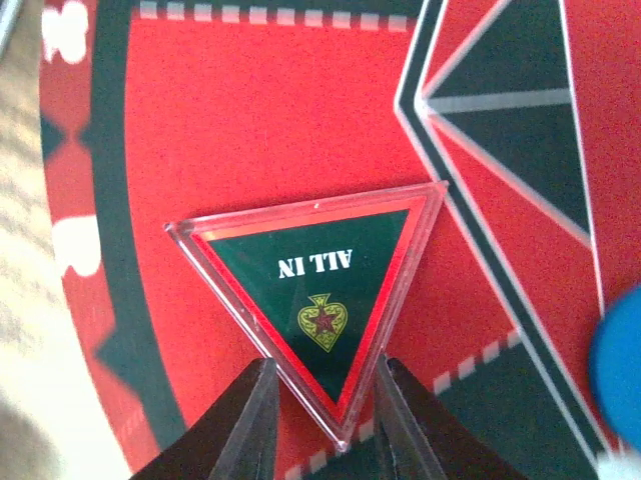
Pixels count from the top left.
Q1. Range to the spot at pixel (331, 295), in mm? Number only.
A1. 102

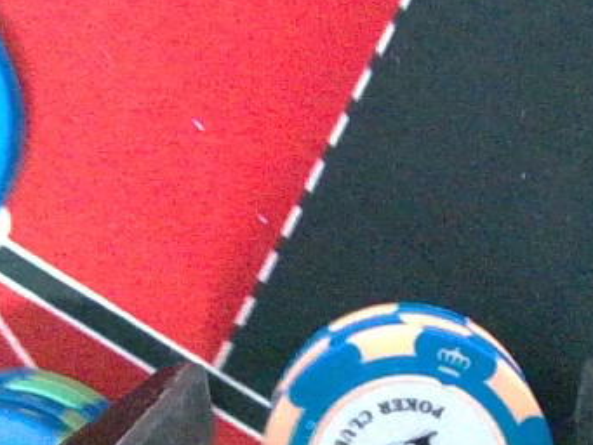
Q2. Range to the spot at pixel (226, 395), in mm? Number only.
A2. 106

